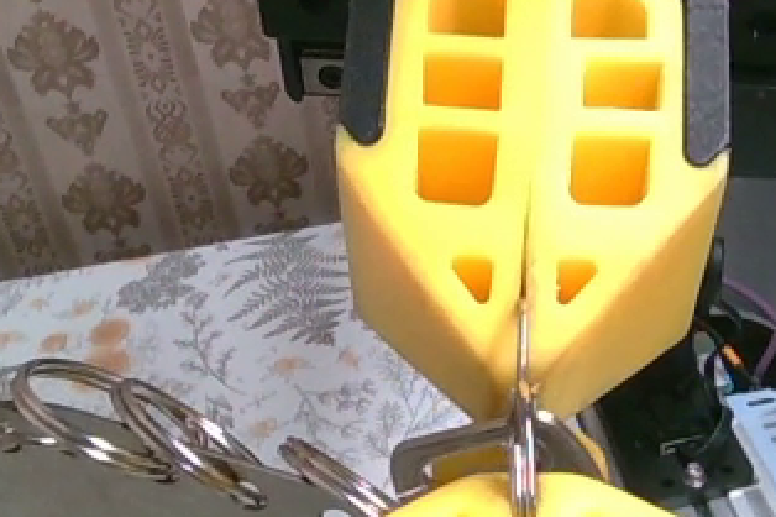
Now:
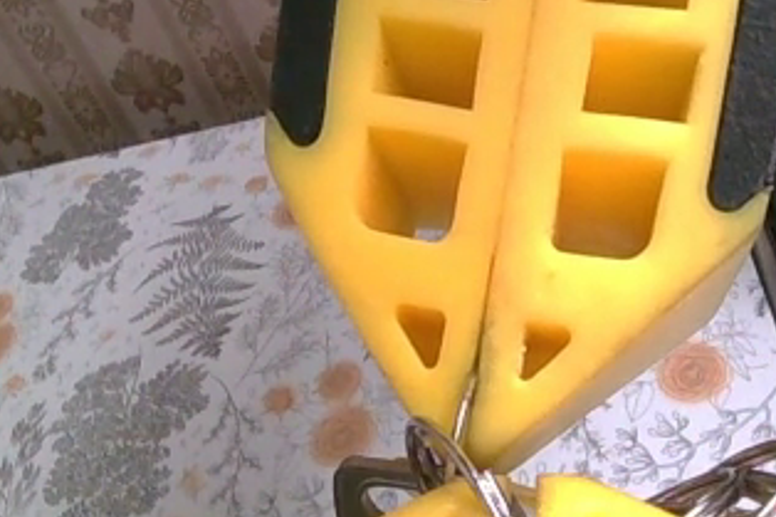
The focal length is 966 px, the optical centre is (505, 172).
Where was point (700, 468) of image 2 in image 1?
out of view
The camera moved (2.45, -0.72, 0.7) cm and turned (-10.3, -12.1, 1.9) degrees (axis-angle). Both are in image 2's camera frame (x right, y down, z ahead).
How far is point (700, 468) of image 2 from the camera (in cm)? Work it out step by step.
In image 1: out of view, so can't triangulate
Estimated depth ~ 48.7 cm
